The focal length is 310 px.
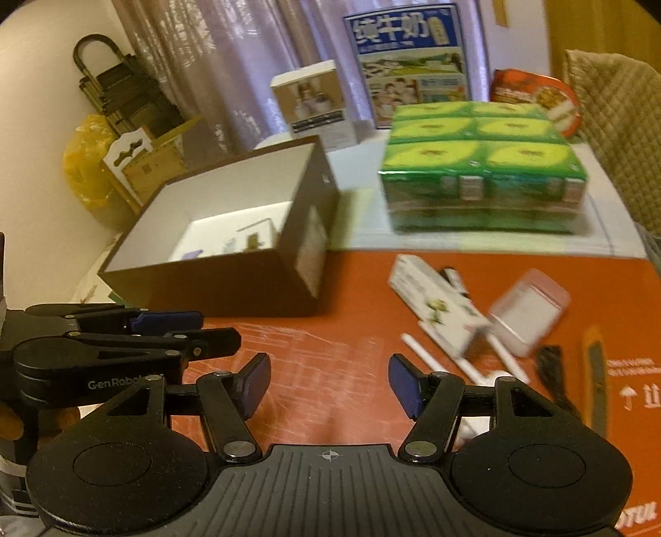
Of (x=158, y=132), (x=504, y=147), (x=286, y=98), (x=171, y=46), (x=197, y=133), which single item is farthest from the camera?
(x=158, y=132)

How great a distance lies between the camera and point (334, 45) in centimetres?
116.1

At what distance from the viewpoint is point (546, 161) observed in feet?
0.935

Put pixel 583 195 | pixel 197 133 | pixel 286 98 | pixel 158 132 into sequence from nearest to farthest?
pixel 583 195, pixel 286 98, pixel 197 133, pixel 158 132

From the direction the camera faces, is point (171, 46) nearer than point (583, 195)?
No

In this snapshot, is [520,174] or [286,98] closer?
[520,174]

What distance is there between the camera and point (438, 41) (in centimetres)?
41.8

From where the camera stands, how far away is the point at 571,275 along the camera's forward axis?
29.0cm

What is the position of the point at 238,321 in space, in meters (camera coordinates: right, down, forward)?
(-0.125, 0.049, 0.404)

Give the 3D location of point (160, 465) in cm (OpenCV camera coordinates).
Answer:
(-3.3, 3.5, 4.6)

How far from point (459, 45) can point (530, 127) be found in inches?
9.21

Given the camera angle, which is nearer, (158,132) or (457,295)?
(457,295)

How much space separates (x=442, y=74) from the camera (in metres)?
0.476

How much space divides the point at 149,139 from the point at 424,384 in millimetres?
1803

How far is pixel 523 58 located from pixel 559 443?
2.591ft

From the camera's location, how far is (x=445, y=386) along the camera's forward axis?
0.280 ft

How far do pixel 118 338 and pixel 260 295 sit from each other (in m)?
0.225

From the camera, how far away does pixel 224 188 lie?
1.764 feet

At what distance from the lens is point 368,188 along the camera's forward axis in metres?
0.507

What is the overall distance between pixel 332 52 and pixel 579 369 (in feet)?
5.146

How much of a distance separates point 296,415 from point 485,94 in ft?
2.322

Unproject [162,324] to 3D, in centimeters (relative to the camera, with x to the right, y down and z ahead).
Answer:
(-12.1, 2.8, 19.9)

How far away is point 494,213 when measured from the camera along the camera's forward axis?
0.339 m
